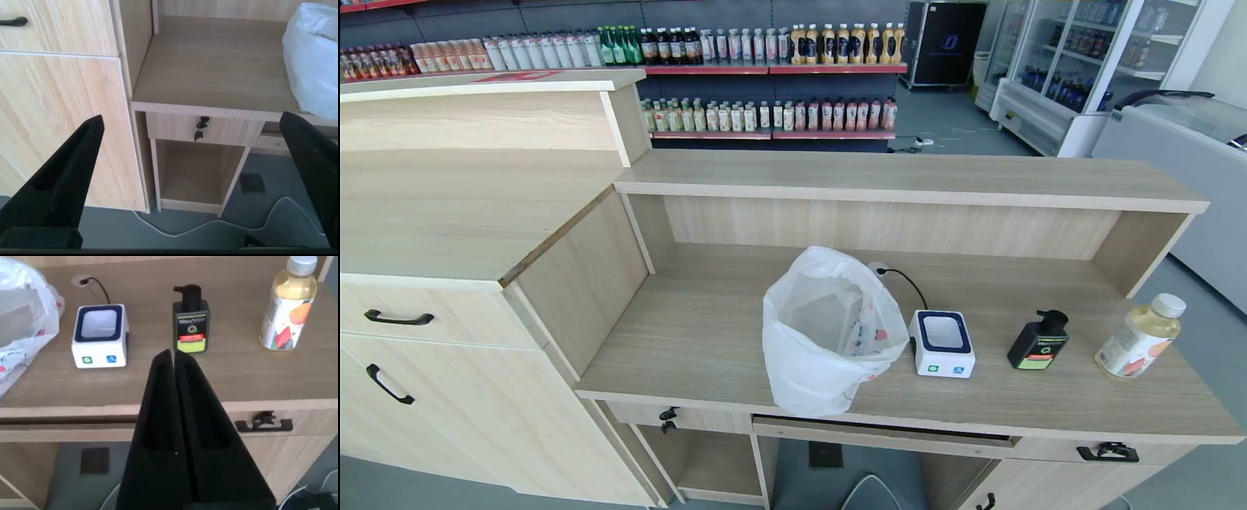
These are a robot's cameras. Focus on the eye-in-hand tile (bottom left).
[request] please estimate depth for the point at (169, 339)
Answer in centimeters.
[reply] 58
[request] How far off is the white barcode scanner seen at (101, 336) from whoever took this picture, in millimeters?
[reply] 506
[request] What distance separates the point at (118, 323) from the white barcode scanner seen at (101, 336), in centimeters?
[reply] 4
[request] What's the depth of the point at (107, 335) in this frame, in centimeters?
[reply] 52
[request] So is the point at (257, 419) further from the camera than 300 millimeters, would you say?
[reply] Yep.
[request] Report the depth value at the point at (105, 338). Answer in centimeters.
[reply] 50
